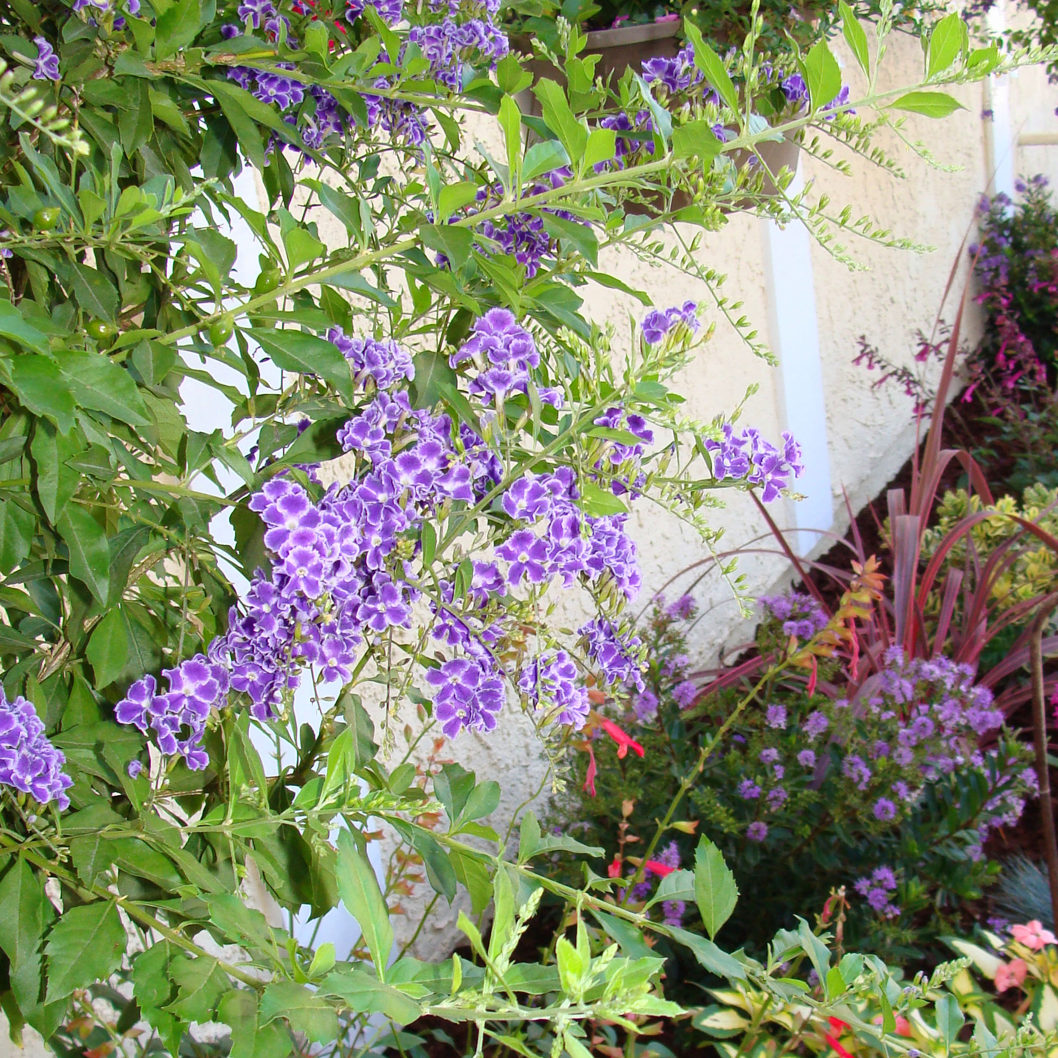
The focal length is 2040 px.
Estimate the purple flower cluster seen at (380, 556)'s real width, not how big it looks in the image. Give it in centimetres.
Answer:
20.1cm
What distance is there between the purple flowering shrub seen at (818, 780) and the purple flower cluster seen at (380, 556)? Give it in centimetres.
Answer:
90.8cm
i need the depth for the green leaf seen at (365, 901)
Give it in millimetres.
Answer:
888mm
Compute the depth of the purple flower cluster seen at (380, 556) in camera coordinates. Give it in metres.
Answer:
0.962m
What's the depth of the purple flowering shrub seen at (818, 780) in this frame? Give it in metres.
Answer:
1.811m
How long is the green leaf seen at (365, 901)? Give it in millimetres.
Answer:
68mm
